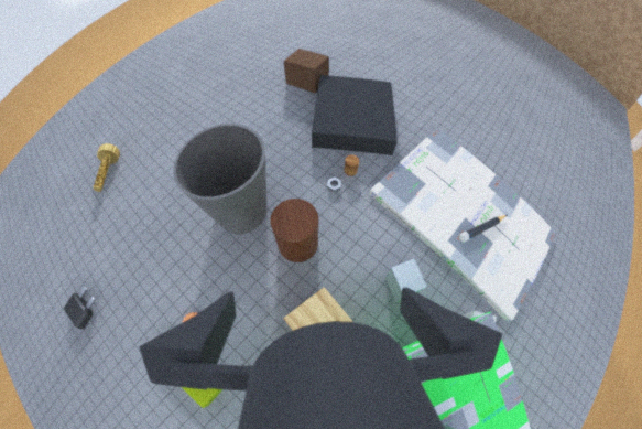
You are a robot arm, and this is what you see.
Q: For pointing straight at the cylinder at <295, 229>, is the needed shift up or down in the camera frame?
A: Up
Q: Along the gripper's axis, how far is the block at <316, 311> ahead of the jaws (inches)?
A: 2.9 in
Q: Tell the distance of the fingers tips to the book. Report lengths in inches.
A: 10.3 in
Q: Before grasping the nut, should you move the gripper right?
A: Yes
Q: Which is in closer range of the fingertips, the cylinder at <351, 165> or the block at <404, 278>?
A: The block
Q: how much left or right till im lined up with the cylinder at <295, 229>
Report lengths in inches.
A: Left: 0.6 in
Q: Tell me the sideways offset of the cup relative to the end effector. Report lengths in inches.
A: Left: 4.0 in
Q: what in-plane offset gets the end effector aligned with the pencil in the wrist cam view
Report lengths in inches.
A: Right: 8.0 in / up: 0.8 in
